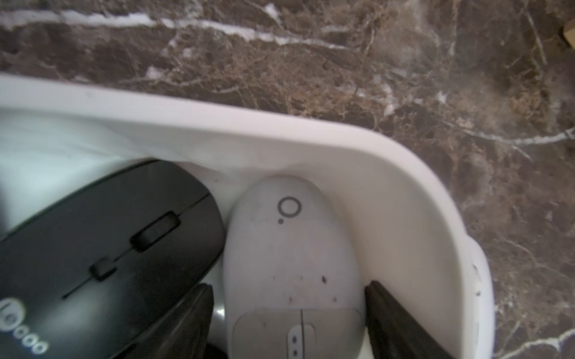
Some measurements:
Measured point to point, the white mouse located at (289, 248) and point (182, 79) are 9.7 cm apart.
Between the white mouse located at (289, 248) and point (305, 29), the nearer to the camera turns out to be the white mouse located at (289, 248).
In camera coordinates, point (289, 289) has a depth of 7.4 cm.
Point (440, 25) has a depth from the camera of 14.0 cm.
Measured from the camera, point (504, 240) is 15.6 cm away.
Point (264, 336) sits 7.2 cm from the camera.
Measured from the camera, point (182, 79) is 10.6 cm away.
